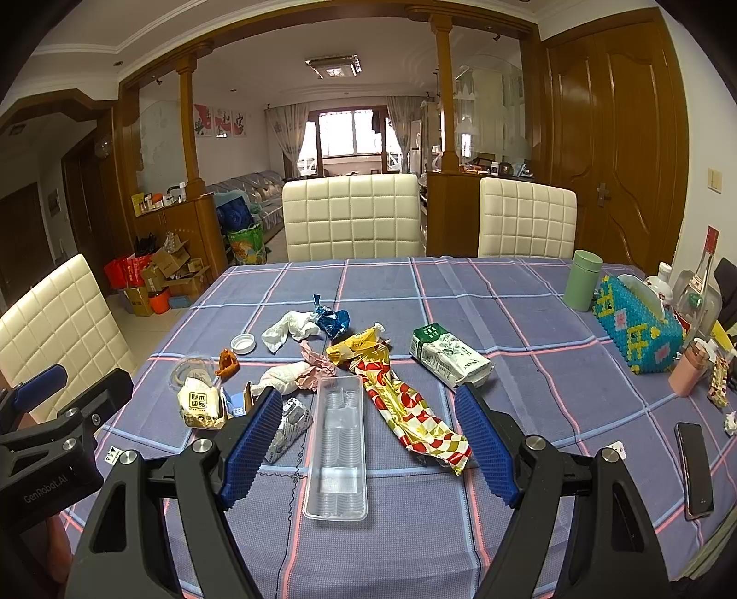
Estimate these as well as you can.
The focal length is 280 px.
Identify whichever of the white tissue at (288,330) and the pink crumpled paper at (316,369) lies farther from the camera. The white tissue
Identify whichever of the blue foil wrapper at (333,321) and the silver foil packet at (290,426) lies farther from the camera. The blue foil wrapper
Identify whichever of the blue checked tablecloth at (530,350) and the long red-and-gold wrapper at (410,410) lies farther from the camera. The blue checked tablecloth
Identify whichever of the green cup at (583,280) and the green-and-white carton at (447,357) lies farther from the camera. The green cup
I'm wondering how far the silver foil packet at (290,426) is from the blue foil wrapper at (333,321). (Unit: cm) 18.6 cm
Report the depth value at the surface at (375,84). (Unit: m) 3.864 m
